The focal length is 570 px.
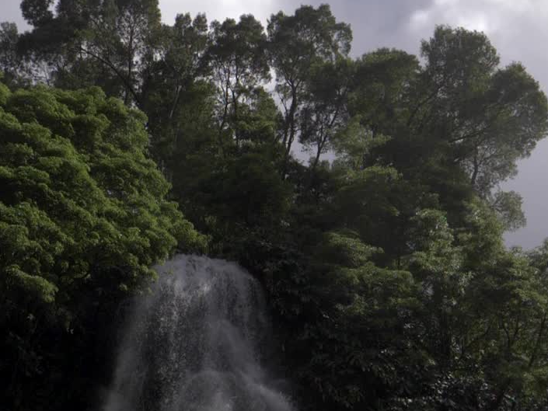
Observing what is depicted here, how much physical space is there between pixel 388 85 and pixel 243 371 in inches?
744

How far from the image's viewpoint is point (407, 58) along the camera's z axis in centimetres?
3017

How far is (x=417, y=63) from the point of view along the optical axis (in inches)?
1211

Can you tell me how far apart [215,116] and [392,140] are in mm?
9985

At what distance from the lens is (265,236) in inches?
868

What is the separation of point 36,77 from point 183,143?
902 cm

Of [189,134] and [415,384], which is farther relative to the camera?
[189,134]

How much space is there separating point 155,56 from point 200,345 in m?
18.2

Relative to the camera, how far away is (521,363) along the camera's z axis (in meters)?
15.8

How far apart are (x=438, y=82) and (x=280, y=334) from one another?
20686mm

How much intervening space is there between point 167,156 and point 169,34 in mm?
6950

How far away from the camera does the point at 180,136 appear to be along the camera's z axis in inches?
1164

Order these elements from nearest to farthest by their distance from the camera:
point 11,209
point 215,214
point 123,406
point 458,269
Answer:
point 11,209 < point 123,406 < point 458,269 < point 215,214

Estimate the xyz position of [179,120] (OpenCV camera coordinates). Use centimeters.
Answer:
(-501, -450, 2986)

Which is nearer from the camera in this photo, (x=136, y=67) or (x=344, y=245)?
(x=344, y=245)

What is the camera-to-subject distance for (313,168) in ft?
97.1

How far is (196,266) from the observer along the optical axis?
18.8 m

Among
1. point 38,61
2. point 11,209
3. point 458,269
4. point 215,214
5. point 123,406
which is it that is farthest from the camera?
point 38,61

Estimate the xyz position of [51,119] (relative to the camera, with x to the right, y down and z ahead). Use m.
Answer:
(-5.63, -2.18, 14.25)

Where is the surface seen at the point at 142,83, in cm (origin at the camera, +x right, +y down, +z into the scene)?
(-684, -634, 2945)

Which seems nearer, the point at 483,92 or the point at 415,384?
the point at 415,384

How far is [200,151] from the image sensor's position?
93.9 feet

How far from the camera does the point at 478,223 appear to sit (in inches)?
824
